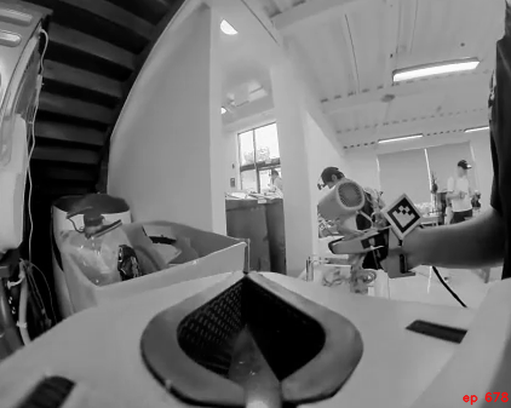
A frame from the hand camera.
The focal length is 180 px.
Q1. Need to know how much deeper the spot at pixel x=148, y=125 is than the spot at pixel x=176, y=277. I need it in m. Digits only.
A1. 0.80

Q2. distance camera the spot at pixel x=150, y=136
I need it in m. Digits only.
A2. 1.19

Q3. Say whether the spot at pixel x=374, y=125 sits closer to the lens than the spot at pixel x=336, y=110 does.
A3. no

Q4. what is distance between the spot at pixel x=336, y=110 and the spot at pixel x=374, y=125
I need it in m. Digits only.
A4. 1.90

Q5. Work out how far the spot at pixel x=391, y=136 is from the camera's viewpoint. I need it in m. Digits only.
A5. 3.77

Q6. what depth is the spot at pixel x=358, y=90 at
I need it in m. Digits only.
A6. 2.41

